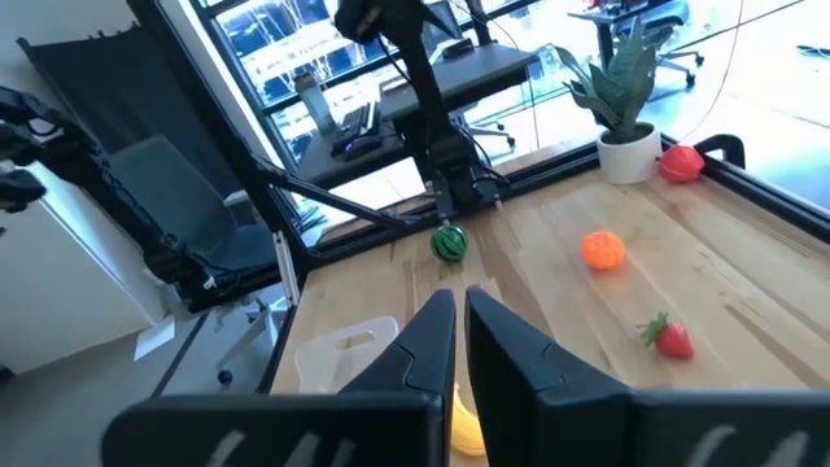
Prompt: In a coordinate system for this image where y increases upward, would the banana get a lower y value than the strawberry at x=664, y=332?
Response: yes

Prompt: Scanning the image from right to left, is the strawberry at x=664, y=332 passed before the banana?
Response: yes

Prompt: If the strawberry at x=664, y=332 were turned to face the banana, would it be facing to the right or left in the photo?
Response: left

